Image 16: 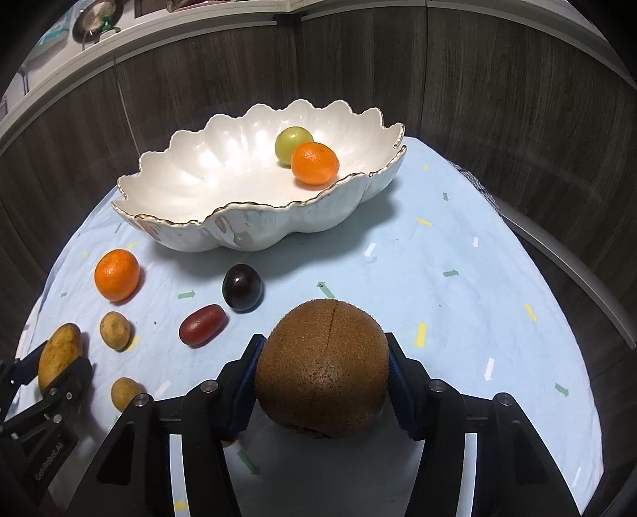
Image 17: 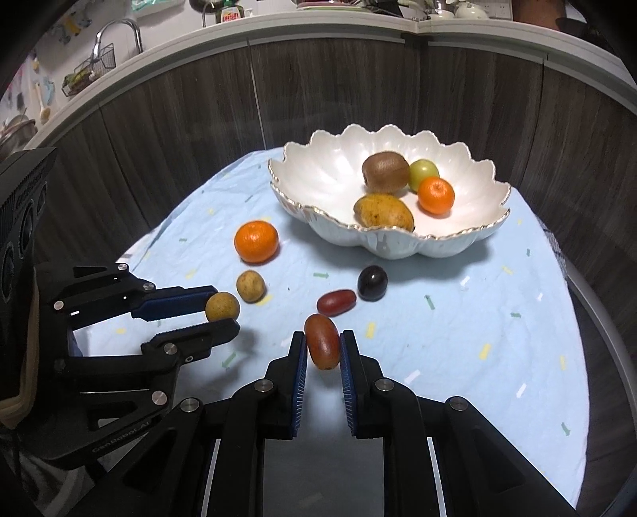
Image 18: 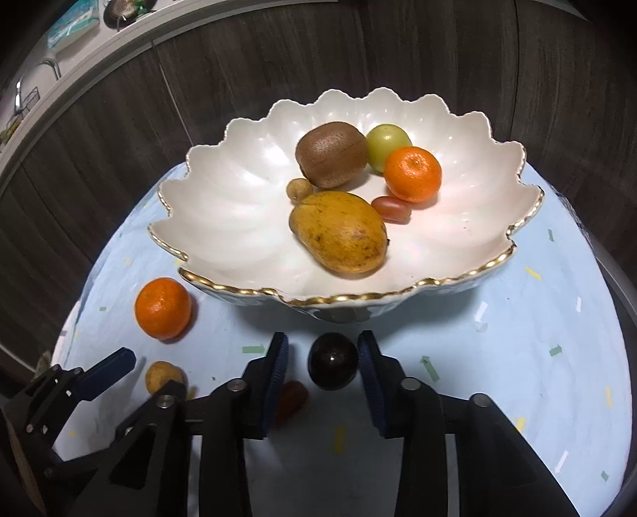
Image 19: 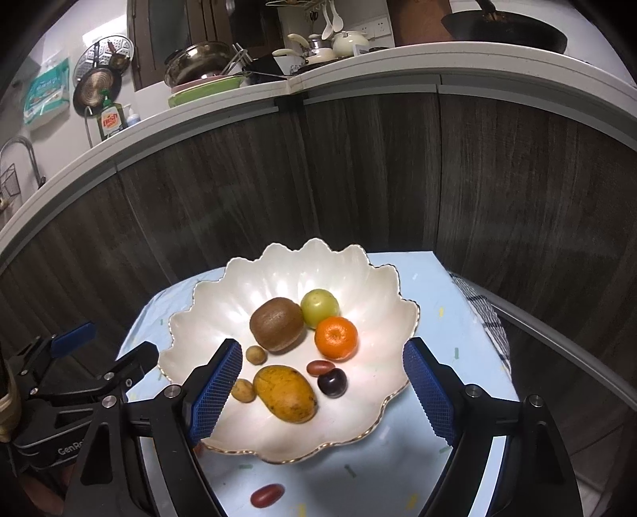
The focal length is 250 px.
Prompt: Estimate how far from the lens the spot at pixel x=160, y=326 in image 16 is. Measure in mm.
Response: 144 mm

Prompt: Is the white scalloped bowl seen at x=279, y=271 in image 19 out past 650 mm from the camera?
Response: No

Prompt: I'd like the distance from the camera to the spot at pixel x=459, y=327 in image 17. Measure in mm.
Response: 180 mm

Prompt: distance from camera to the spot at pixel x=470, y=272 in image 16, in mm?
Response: 160 mm

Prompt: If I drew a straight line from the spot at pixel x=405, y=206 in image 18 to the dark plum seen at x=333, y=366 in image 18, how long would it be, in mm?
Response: 120 mm

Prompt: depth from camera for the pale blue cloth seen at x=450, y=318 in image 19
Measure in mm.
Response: 279 mm

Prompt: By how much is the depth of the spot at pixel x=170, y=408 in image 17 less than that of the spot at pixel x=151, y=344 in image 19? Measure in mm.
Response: 49 mm

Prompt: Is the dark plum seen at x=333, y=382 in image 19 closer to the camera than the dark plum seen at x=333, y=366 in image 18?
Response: No

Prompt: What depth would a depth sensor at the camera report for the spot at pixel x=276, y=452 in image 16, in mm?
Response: 95 mm

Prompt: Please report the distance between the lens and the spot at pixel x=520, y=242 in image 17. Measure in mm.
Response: 239 mm

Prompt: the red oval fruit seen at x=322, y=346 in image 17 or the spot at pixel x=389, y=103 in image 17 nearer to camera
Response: The red oval fruit seen at x=322, y=346 in image 17

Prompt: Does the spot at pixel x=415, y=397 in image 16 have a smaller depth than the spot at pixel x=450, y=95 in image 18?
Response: Yes

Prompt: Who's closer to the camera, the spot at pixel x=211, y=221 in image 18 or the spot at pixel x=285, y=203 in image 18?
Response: The spot at pixel x=211, y=221 in image 18

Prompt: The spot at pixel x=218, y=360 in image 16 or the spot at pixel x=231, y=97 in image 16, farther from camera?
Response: The spot at pixel x=231, y=97 in image 16

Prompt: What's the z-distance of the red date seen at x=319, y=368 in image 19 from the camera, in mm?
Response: 244 mm

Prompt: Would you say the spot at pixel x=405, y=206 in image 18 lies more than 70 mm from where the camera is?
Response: Yes

